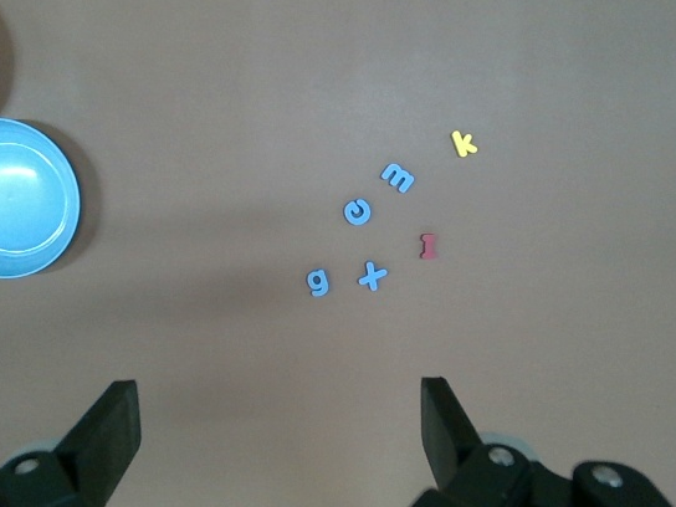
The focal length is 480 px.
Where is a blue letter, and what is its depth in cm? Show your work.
Pixel: (399, 178)
Opposite edges: (385, 168), (409, 186)
Size in pixels = sqrt((409 - 385)^2 + (186 - 168)^2) = 30 px
Actual size: about 3.7 cm
Depth = focal length * actual size / size in pixels = 480 * 3.7 / 30 = 59.2 cm
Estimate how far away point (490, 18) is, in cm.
58.0
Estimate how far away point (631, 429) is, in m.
0.64
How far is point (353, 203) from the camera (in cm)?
60.4
